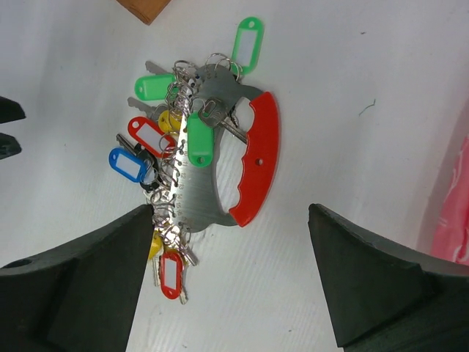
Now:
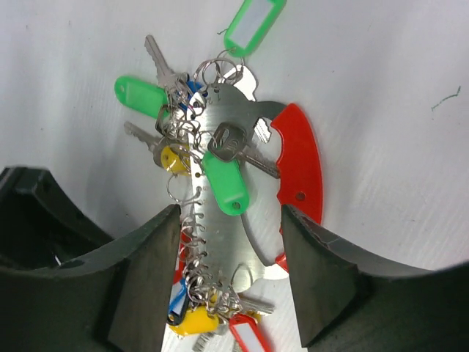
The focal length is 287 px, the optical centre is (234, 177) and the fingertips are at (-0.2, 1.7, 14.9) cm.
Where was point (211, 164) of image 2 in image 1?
[192, 125]
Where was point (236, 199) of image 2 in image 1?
[202, 155]
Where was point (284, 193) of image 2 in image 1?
[248, 157]
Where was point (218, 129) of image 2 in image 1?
[207, 100]
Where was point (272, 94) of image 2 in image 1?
[254, 83]
